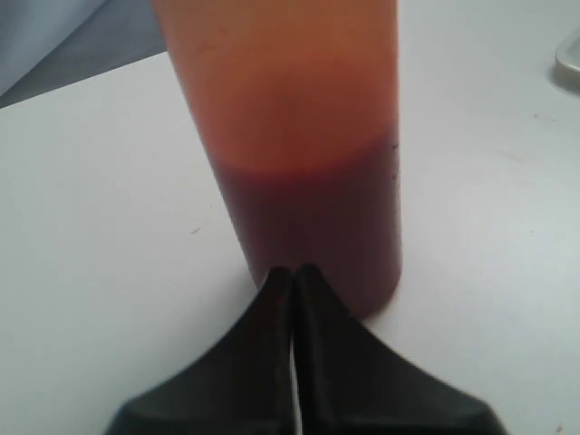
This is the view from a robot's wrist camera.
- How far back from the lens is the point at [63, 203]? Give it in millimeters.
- 301 mm.
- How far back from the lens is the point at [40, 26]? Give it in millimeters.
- 778 mm.
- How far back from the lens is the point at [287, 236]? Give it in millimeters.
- 155 mm.
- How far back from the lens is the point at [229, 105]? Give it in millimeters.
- 124 mm.
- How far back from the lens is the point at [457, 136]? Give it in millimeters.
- 280 mm.
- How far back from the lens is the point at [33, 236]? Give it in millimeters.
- 280 mm.
